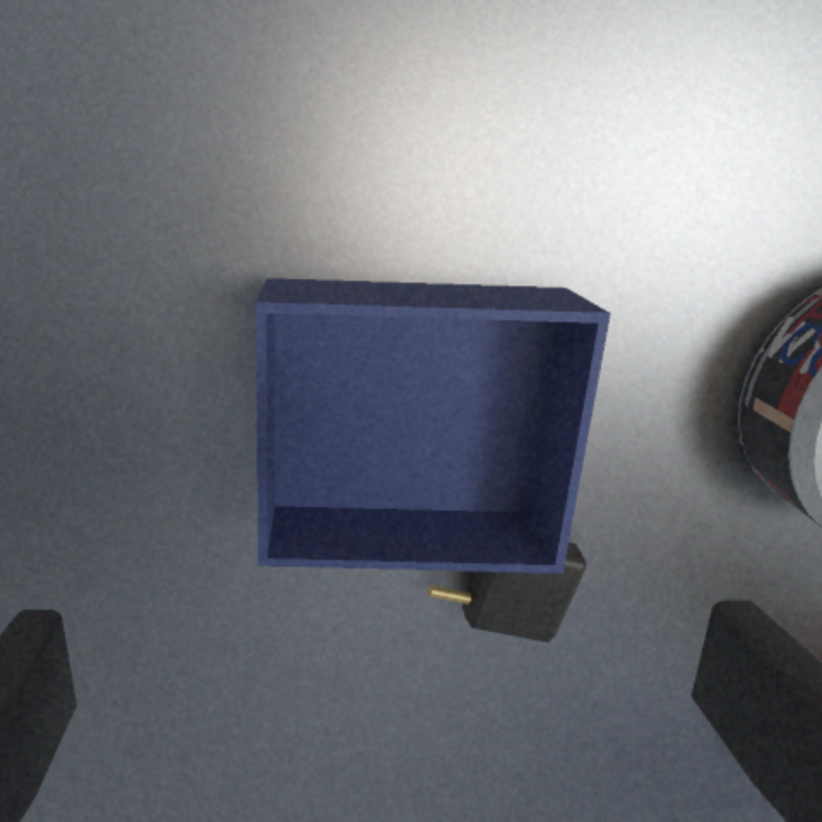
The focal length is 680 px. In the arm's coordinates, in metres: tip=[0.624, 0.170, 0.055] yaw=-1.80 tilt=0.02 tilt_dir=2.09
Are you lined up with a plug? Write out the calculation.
Plug: pixel (519, 600)
Spot straight below the gripper: (354, 384)
Offset right in the picture: about 0.058 m
Offset up in the picture: about -0.076 m
Picture right, in the arm's axes = (cos(yaw), sin(yaw)) = (cos(-1.80), sin(-1.80)) = (-0.227, -0.974)
Picture up, in the arm's axes = (-sin(yaw), cos(yaw)) = (0.974, -0.227)
Move = offset right * picture right + offset up * picture up = 0.058 * (-0.227, -0.974) + (-0.076) * (0.974, -0.227) = (-0.087, -0.039) m
Target = tip + move = (0.624, 0.170) + (-0.087, -0.039) = (0.537, 0.131) m
Length of the move = sqrt((-0.087)^2 + (-0.039)^2) = 0.095 m
Lined up (within 0.02 m)? 0.095 >= 0.02, so no
